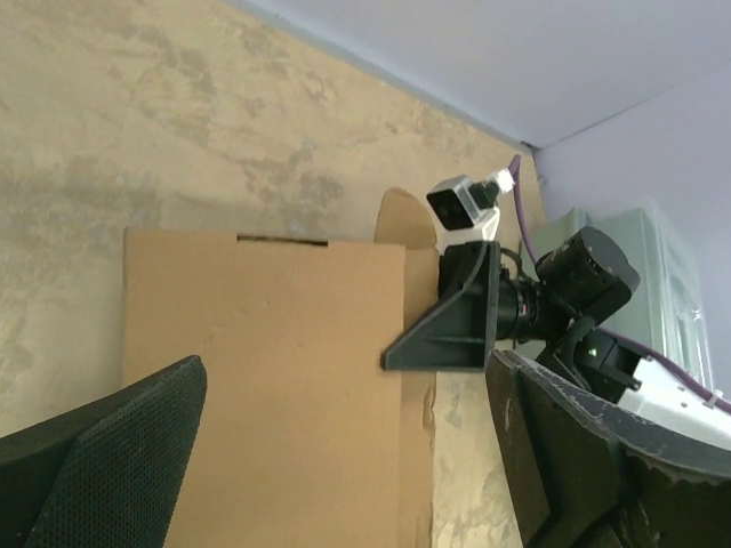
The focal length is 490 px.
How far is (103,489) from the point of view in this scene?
0.310ft

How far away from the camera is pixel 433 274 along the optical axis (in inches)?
15.83

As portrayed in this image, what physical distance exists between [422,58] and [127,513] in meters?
0.702

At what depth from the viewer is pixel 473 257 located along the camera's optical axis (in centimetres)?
37.0

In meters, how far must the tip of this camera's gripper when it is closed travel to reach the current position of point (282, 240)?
0.180

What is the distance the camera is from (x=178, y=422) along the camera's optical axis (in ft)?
0.421

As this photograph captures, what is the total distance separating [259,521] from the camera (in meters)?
0.318

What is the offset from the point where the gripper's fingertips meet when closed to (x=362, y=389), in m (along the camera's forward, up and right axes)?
(0.196, -0.056, 0.002)

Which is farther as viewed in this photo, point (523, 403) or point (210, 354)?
point (210, 354)

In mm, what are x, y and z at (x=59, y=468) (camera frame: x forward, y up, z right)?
(82, -32, -51)

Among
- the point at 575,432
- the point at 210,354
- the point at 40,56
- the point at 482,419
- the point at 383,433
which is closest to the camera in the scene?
the point at 575,432

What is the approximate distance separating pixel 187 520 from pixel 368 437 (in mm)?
126

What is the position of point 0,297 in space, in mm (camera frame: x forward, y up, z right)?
(330, -16, -243)

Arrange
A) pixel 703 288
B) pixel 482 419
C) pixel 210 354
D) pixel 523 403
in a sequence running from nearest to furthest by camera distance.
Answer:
pixel 523 403 → pixel 210 354 → pixel 482 419 → pixel 703 288

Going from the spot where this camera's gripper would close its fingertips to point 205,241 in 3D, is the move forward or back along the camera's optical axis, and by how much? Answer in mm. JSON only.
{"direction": "forward", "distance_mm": 144}

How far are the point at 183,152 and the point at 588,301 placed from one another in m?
0.377

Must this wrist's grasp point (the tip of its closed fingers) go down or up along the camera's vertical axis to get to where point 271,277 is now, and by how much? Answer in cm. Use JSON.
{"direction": "up", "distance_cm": 2.3}

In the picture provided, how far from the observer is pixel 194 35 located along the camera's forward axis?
48.6 cm

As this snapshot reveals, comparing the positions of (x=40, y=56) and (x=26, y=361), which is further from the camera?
(x=40, y=56)

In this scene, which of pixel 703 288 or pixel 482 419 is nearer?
pixel 482 419

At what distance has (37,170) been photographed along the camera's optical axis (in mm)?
364

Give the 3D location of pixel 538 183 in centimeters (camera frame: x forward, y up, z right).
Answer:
(94.6, 17.7, 33.8)

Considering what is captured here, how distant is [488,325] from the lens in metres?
0.367

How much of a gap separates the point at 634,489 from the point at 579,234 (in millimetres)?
355

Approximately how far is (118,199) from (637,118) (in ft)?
2.841

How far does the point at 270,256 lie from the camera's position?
0.307 m

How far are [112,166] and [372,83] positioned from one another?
14.83 inches
